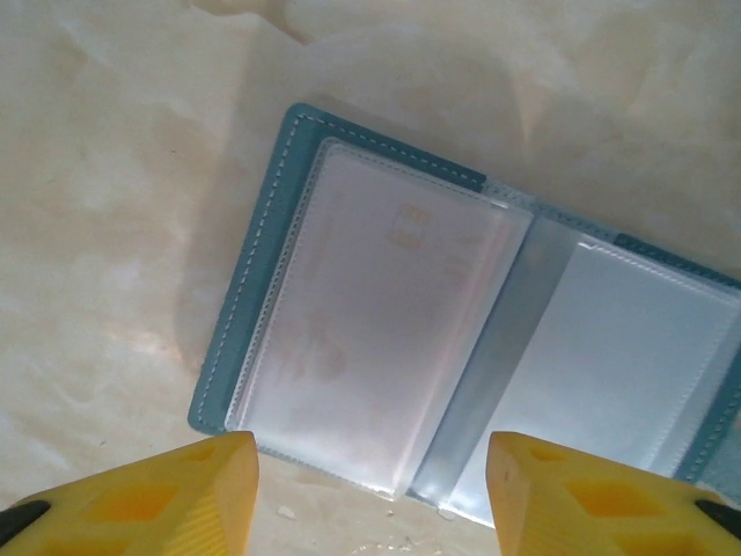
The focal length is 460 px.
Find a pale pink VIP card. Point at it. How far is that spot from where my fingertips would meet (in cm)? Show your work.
Where the fingertips would meet: at (373, 455), depth ≈ 9.3 cm
Pale pink VIP card: at (402, 255), depth ≈ 12.9 cm
Ahead = object depth - fingertip depth = 12.9 - 9.3 = 3.6 cm
Right of the fingertips ≈ 0.8 cm
Down from the fingertips ≈ -4.3 cm
Distance = √(ahead² + right² + down²) = √(3.6² + 0.8² + (-4.3)²) = 5.7 cm
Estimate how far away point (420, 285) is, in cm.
13.0
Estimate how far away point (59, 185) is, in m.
0.138
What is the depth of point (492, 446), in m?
0.090
